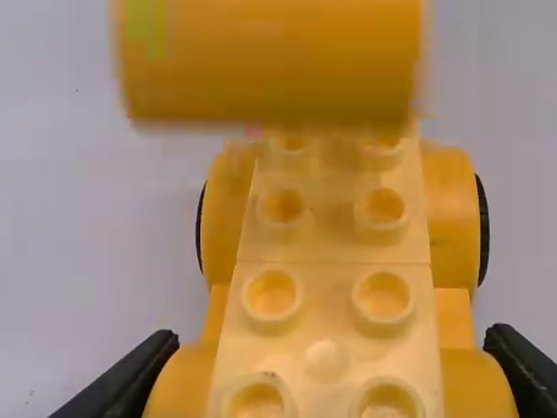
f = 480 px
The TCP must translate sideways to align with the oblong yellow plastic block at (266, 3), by 0.8cm to the left.
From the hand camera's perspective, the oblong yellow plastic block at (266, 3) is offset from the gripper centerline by 6.7cm up.
